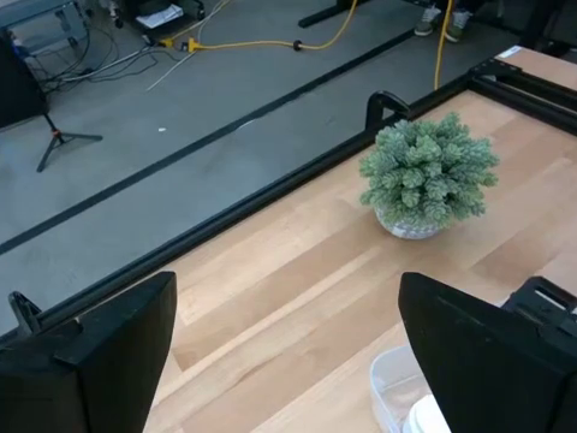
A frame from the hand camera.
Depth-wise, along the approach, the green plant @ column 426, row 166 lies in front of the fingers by 32 centimetres.
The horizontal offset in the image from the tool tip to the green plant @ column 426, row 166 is 19 centimetres right.
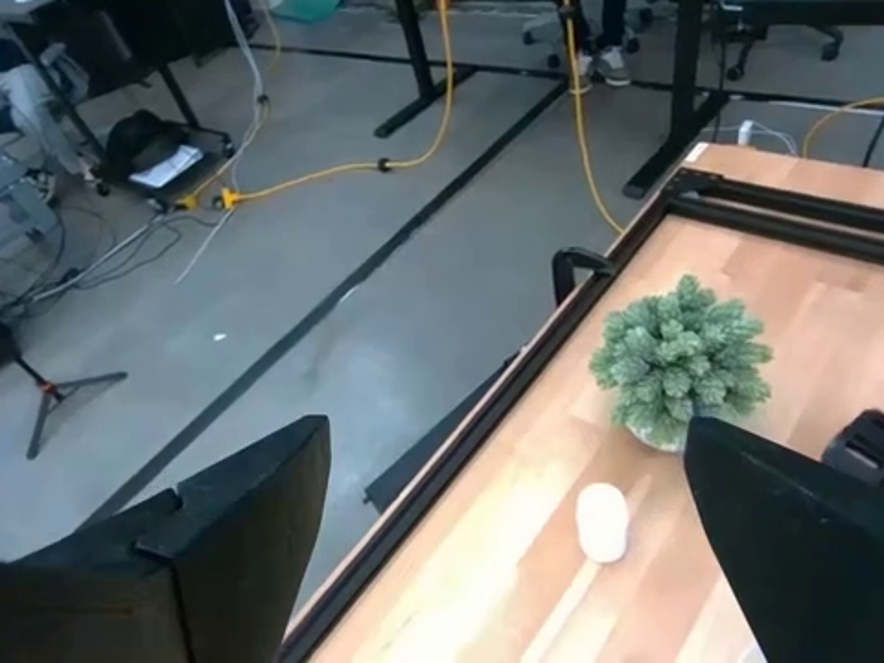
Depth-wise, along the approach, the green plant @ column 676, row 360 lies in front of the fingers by 35 centimetres.
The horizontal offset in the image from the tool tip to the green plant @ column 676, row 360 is 19 centimetres right.
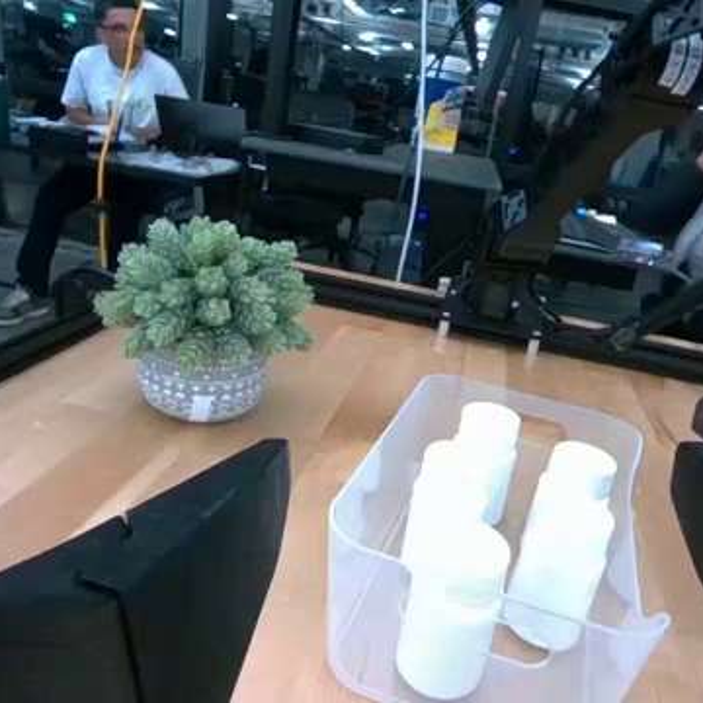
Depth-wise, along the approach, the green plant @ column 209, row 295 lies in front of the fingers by 30 centimetres.
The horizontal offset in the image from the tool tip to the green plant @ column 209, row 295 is 14 centimetres left.
